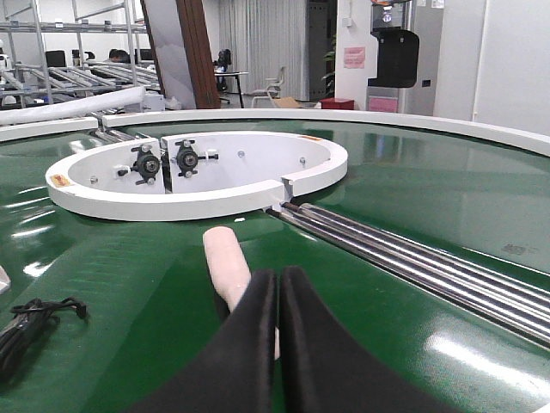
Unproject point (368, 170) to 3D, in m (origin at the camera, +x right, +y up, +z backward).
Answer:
(0.210, 0.049, -0.965)

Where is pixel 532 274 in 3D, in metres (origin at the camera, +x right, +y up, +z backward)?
(0.305, -0.097, -0.511)

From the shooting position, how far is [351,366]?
0.232 feet

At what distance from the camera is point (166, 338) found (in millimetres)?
410

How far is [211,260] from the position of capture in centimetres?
44.6

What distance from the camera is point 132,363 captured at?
1.243 feet

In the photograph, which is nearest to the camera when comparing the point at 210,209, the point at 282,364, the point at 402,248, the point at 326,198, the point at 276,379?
the point at 282,364

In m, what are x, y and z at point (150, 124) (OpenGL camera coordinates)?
(-0.481, 0.263, -1.645)

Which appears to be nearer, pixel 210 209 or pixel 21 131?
pixel 210 209

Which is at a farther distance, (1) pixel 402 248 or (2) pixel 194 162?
(2) pixel 194 162

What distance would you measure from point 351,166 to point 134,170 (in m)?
0.547

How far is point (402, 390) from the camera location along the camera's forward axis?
6.4 centimetres

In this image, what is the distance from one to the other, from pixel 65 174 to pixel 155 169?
1.015 ft

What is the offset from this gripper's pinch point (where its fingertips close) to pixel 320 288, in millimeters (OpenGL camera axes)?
(51, -81, -369)

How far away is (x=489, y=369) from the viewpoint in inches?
14.21

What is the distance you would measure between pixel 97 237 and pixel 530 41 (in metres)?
3.344

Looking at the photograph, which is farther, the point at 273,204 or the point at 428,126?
the point at 428,126

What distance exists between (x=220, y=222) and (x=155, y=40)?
1945mm

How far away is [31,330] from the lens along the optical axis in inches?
15.69

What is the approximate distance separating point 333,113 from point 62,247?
1.256 m

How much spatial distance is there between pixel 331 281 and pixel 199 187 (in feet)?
2.572

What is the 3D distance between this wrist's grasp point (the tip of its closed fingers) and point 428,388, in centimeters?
28.5

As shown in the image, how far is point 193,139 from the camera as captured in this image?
3.916 feet

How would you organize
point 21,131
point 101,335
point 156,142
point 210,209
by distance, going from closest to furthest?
1. point 101,335
2. point 210,209
3. point 156,142
4. point 21,131

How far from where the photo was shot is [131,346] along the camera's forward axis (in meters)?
0.400

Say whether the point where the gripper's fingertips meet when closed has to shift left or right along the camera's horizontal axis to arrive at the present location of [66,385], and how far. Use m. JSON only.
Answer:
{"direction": "left", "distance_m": 0.173}

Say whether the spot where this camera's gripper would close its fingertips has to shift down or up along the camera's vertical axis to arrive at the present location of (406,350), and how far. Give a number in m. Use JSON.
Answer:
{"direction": "down", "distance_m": 0.113}
